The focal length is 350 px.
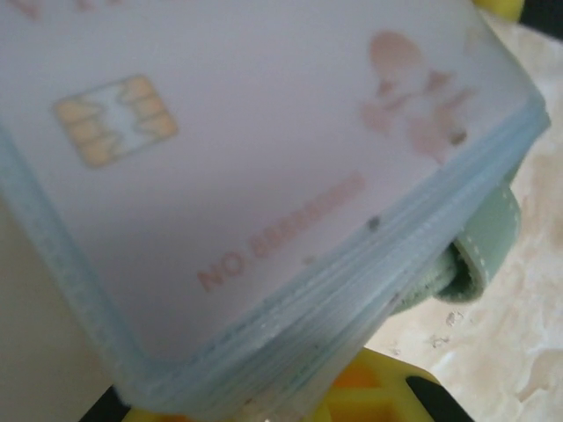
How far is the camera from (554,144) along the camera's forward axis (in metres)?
0.150

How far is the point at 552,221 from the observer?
0.528ft

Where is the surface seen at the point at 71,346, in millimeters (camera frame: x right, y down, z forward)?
(-42, 27, 71)

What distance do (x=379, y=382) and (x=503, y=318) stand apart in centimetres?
12.6

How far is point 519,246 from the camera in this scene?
0.150 metres

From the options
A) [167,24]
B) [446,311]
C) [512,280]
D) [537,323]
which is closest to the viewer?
[167,24]

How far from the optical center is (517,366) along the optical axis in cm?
17.1

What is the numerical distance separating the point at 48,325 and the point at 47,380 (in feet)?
0.039

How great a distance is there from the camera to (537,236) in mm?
157

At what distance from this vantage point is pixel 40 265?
6.6cm

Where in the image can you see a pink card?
(265,132)

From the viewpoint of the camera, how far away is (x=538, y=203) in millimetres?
152

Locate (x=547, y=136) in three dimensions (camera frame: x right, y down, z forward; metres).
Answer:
(0.116, -0.033, 0.146)

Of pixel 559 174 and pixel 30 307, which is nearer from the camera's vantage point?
pixel 30 307

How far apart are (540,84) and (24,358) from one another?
187 mm

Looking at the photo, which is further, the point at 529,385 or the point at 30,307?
the point at 529,385

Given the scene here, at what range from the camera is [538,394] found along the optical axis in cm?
18.9

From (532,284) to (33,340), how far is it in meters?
0.195
